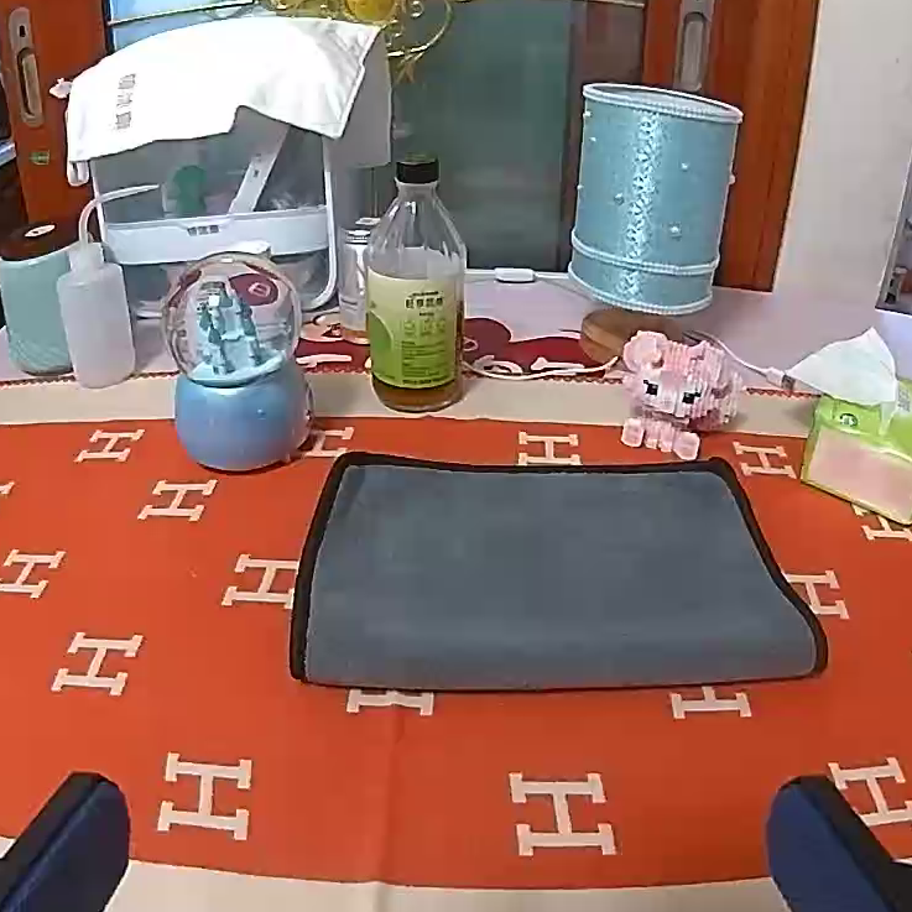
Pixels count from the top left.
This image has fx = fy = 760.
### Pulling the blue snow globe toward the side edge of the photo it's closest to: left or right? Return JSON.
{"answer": "left"}

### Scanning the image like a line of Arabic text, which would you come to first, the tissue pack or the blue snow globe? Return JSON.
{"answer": "the tissue pack"}

